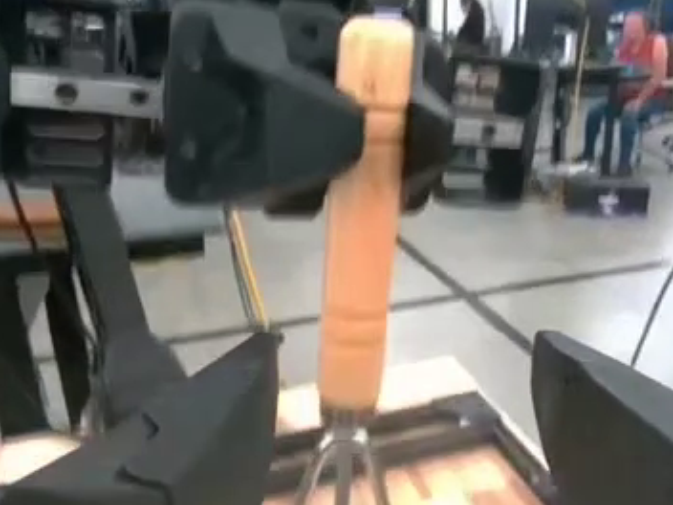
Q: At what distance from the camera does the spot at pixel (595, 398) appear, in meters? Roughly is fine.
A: 0.08 meters.
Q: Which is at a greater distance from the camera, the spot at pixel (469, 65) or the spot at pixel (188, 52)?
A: The spot at pixel (469, 65).
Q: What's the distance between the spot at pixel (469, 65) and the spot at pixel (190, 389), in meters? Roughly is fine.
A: 0.18 meters.
